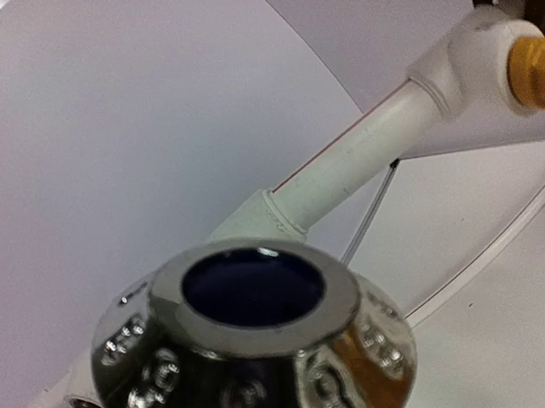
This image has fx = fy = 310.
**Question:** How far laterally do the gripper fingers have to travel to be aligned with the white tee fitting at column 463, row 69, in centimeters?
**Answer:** 8.4 centimeters to the right, more or less.

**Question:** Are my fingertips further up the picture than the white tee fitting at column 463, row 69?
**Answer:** No.

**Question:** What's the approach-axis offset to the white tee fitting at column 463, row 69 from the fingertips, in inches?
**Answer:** 1.9 inches from the fingertips.

